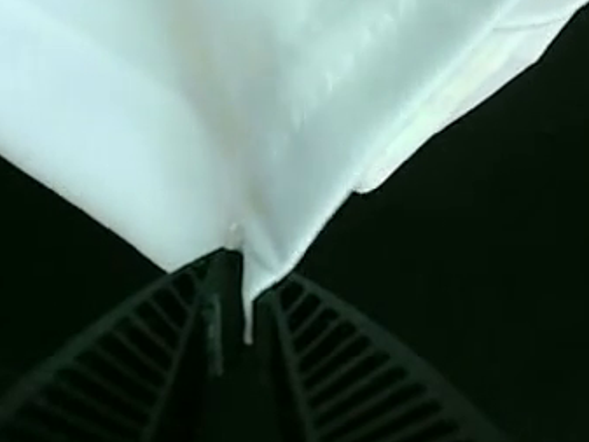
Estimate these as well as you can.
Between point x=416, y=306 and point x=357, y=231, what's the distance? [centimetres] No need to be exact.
roughly 3 cm
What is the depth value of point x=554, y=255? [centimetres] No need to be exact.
Estimated at 22 cm.
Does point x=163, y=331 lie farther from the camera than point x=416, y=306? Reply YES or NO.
NO.
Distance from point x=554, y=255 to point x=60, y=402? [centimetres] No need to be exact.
Roughly 15 cm in a straight line.
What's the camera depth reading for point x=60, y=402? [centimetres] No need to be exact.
Depth: 10 cm.
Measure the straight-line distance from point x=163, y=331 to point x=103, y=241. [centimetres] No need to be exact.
Best guess: 11 cm.
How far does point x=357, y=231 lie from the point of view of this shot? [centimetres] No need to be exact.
It's roughly 21 cm from the lens.
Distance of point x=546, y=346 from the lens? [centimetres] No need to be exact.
23 cm.
